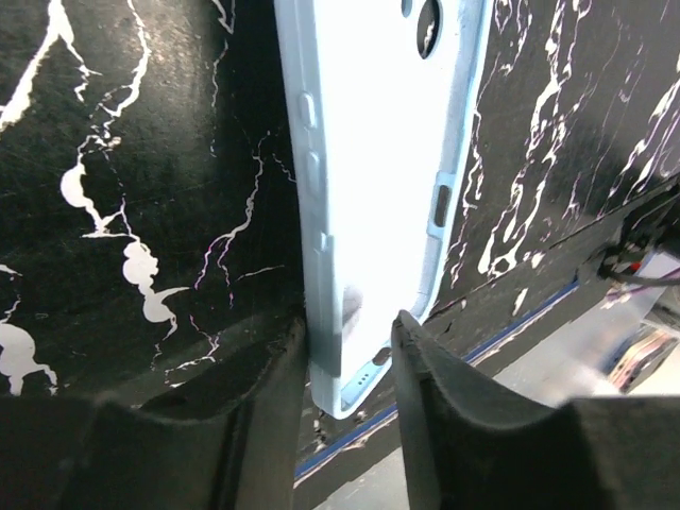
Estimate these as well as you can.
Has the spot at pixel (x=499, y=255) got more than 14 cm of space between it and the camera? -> yes
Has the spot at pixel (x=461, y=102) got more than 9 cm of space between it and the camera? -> yes
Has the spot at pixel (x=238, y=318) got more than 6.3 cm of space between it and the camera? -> yes
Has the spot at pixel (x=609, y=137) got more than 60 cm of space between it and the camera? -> no
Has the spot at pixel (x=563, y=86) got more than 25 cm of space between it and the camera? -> no
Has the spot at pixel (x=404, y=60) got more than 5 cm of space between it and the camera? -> yes
